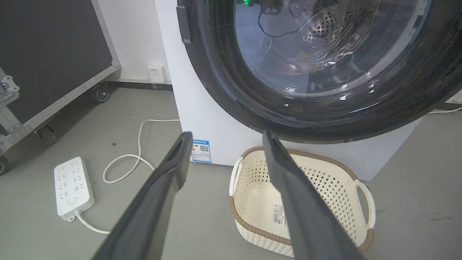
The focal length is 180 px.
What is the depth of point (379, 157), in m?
0.487
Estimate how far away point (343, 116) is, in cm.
37.0
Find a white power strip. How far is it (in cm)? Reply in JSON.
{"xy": [73, 188], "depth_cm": 55.9}
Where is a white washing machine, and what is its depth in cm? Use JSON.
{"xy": [326, 71], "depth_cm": 38.0}
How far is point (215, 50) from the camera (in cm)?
34.7
